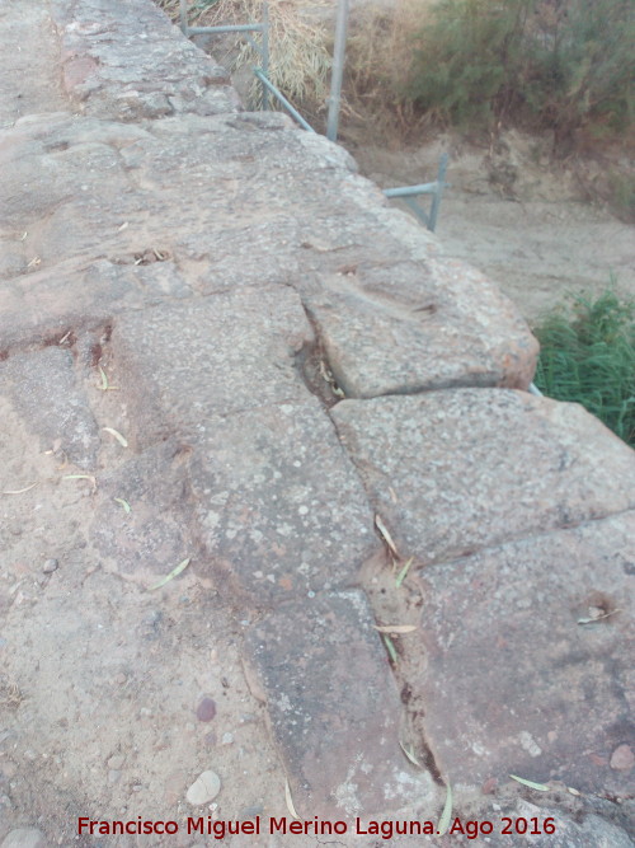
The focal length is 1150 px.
Query: Identify whichever of the railing post at 437,193 and the large stone slab at 421,331 lies farther from the camera.
Result: railing post
Query: Pixel 248,167 closer than pixel 440,410?
Result: no
Query: How much deeper does pixel 381,265 sit in the image than pixel 483,679 in m? Leave out the unit.
Result: 0.67
